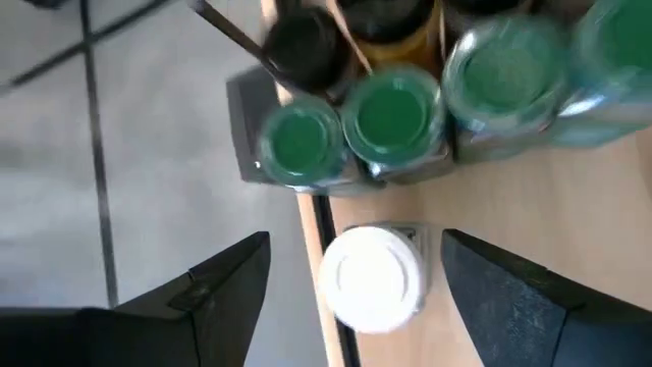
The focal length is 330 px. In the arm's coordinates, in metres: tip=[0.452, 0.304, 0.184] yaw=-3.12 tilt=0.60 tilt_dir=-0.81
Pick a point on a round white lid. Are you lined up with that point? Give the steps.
Round white lid: pixel (372, 277)
Where the gripper would land if lowered vertically: (385, 237)
Gap right in the image ~ -0.006 m
Gap up in the image ~ -0.017 m
Image right, in the arm's axes = (cos(yaw), sin(yaw)) = (cos(-3.12), sin(-3.12)) = (-1.000, -0.022)
Image up, in the arm's axes = (-sin(yaw), cos(yaw)) = (0.022, -1.000)
Move = gap right * image right + gap up * image up = -0.006 * (-1.000, -0.022) + (-0.017) * (0.022, -1.000) = (0.006, 0.017) m
New position = tip + move = (0.452, 0.304) + (0.006, 0.017) = (0.458, 0.321) m
Length of the move = sqrt(0.006**2 + 0.017**2) = 0.018 m
Lined up (within 0.02 m)? 0.018 < 0.02, so yes
